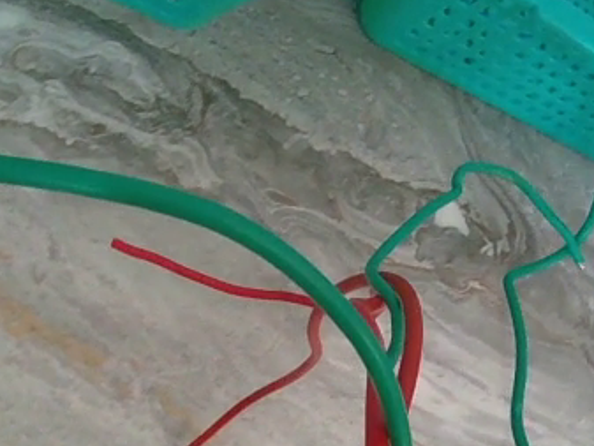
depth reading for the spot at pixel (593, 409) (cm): 35.2
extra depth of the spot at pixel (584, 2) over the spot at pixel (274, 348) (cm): 16.7
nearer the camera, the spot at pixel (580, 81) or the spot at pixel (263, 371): spot at pixel (263, 371)
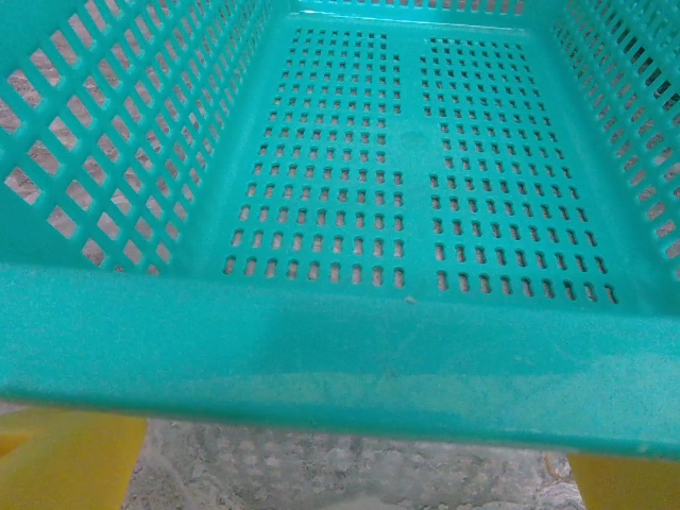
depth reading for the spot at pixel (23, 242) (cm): 9.7
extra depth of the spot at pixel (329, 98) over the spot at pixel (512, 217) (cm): 5.4
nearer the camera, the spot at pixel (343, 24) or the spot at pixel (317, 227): spot at pixel (317, 227)
